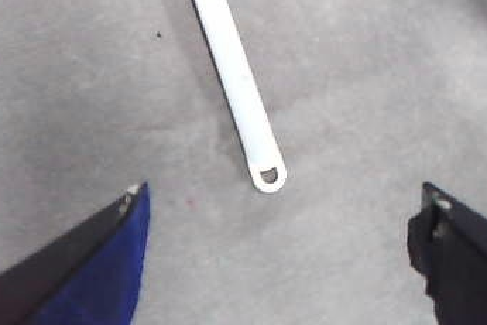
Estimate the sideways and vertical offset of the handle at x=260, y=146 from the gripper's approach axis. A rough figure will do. left: 1 inch / down: 4 inches
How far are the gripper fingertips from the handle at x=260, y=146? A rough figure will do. 9 inches
